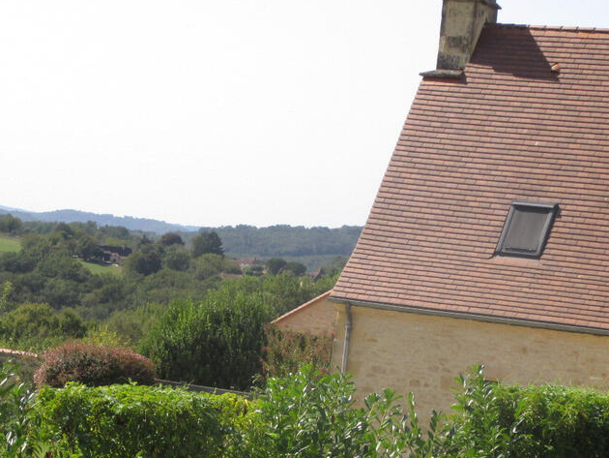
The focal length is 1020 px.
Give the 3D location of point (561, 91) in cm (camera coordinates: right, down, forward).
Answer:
(461, -246, 1841)

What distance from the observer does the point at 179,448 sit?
7.18 metres

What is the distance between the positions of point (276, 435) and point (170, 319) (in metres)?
27.7

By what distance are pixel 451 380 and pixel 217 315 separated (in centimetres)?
1941

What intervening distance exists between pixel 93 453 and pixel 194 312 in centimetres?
2807

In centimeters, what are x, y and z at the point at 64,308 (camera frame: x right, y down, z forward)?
(-1411, 469, 6068)

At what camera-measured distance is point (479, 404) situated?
8.66 metres

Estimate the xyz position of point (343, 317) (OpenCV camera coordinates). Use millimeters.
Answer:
(655, 1472, 17051)

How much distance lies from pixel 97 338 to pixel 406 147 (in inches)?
468

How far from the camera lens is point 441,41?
1950 centimetres

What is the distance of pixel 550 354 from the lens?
51.3ft

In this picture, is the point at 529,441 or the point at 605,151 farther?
the point at 605,151

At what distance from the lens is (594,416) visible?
8834 millimetres

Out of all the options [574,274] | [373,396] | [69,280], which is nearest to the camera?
[373,396]

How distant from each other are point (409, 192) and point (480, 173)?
1.28 meters

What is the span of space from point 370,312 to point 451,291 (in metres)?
1.45

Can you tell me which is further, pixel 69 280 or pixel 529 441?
pixel 69 280

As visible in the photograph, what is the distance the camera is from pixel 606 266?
1589 centimetres

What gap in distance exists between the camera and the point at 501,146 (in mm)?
17981

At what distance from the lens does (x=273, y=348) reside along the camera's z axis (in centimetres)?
2730

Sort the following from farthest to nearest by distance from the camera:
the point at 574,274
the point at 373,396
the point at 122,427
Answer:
the point at 574,274, the point at 373,396, the point at 122,427

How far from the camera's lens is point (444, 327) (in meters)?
16.4

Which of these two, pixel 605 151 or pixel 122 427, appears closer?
pixel 122 427
